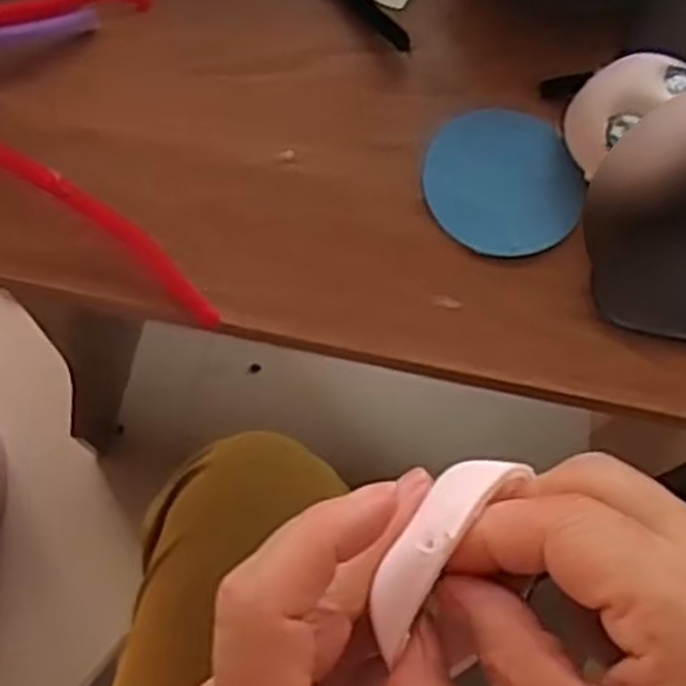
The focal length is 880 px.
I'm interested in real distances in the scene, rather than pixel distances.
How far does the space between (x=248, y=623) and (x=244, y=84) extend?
20.9 centimetres

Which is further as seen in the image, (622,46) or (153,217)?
(622,46)

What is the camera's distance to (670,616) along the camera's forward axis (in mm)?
183

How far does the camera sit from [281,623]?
0.191m

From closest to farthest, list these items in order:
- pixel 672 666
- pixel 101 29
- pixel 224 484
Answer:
pixel 672 666
pixel 101 29
pixel 224 484

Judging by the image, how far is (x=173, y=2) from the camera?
336 mm

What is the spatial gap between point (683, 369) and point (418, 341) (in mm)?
91

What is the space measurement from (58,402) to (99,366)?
0.072 metres

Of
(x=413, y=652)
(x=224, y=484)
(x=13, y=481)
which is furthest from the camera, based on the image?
(x=13, y=481)

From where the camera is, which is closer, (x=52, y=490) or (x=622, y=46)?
(x=622, y=46)

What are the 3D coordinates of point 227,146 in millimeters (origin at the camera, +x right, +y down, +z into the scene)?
(-42, -71, 318)

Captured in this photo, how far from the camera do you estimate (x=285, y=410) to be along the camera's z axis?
101.9 centimetres

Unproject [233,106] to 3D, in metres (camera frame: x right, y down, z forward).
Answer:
(-0.041, -0.088, 0.324)

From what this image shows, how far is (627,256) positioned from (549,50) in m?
0.088

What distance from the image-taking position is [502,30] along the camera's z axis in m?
0.340

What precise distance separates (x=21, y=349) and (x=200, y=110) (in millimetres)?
749

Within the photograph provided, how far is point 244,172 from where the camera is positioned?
0.314 meters

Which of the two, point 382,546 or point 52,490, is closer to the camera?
point 382,546

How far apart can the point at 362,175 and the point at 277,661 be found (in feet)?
0.602

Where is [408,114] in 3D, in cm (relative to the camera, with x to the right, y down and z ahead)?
(2.4, -8.5, 32.5)

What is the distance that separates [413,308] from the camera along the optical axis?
1.003 ft

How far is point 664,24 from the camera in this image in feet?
1.118

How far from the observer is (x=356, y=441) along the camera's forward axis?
102.8 centimetres
